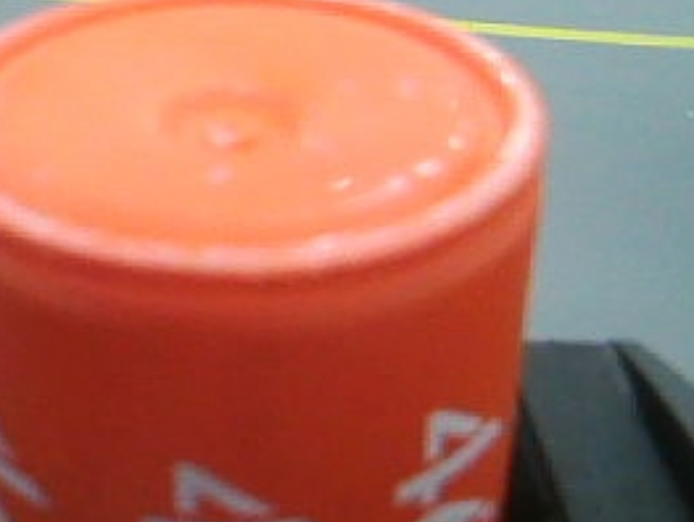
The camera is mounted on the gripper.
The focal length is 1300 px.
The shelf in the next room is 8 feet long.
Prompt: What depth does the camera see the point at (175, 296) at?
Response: 7.2cm

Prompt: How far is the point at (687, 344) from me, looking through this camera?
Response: 186.5cm

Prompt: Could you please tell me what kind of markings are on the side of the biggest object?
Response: Pale, angular printed markings

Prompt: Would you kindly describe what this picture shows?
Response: A close-up of an orange-red cylindrical object with a rimmed round top, with a dark gripper part at the lower right and a grey surface with a yellow line behind it.

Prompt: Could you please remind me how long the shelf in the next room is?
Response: 8 feet

